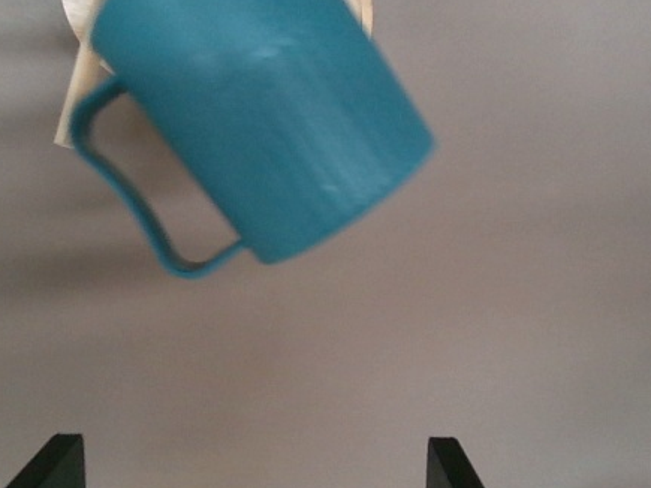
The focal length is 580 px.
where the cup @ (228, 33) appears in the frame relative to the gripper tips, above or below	Above.
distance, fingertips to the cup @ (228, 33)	115 mm.
